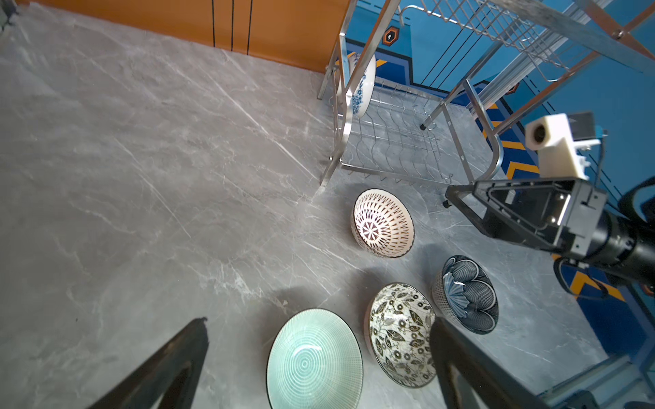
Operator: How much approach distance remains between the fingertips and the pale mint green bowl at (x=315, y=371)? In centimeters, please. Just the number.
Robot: 10.7
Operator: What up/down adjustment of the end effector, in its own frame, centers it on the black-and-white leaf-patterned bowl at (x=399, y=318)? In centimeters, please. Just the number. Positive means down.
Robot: 22.5
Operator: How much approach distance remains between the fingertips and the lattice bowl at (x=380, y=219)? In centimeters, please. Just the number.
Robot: 29.8
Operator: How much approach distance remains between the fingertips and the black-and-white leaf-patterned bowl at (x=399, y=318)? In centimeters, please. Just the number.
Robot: 17.7
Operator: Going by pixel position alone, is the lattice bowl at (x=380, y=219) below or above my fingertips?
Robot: above
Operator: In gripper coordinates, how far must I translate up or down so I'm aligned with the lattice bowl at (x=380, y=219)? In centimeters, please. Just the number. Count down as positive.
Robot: 12.9
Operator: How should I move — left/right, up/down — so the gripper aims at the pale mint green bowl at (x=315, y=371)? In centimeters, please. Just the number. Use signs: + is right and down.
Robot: -0.7, 22.6
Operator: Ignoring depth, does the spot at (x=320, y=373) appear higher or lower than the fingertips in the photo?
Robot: lower
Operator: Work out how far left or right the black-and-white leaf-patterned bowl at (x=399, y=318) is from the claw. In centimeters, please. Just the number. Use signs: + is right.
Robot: 12.2
